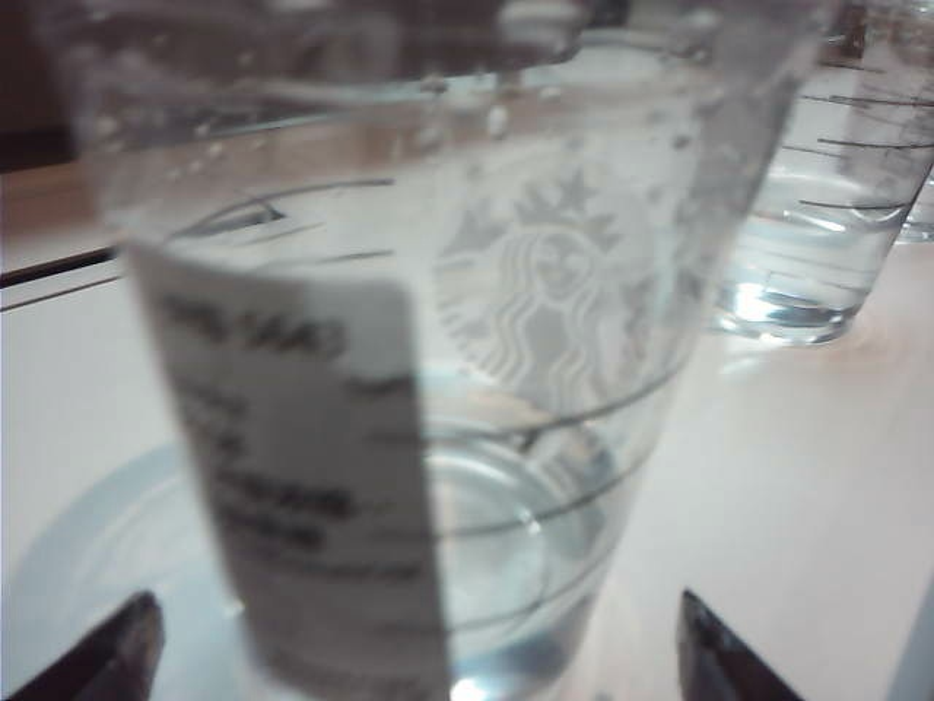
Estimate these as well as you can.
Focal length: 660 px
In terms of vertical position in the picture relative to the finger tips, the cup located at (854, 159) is further up.
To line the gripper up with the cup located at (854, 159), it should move 0.131 meters right and 0.028 meters up.
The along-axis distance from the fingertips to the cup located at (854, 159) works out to 0.159 meters.
